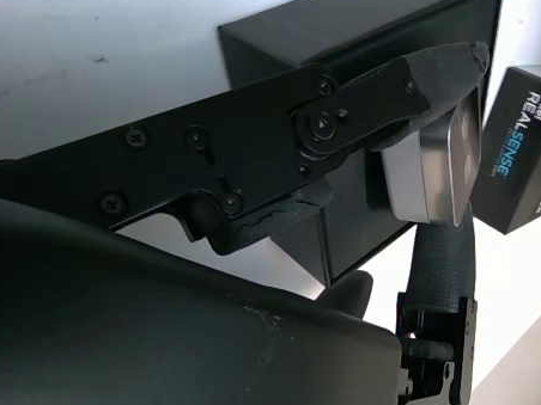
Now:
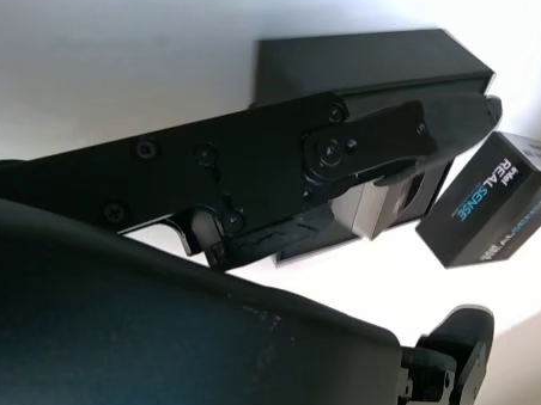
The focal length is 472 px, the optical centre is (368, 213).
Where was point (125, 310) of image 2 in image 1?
on the gripper
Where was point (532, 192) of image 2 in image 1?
out of view
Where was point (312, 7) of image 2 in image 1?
out of view
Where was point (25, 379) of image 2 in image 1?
on the gripper
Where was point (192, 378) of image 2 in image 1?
on the gripper
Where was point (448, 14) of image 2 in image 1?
out of view
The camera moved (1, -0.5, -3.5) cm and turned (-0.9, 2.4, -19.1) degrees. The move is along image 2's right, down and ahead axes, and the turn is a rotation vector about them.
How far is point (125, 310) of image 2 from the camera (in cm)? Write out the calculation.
Match in image 1: it moves with the camera, so can't triangulate
Estimated depth ≈ 5.3 cm
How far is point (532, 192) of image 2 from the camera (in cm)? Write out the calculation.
Match in image 1: out of view, so can't triangulate
Estimated depth ≈ 30.5 cm
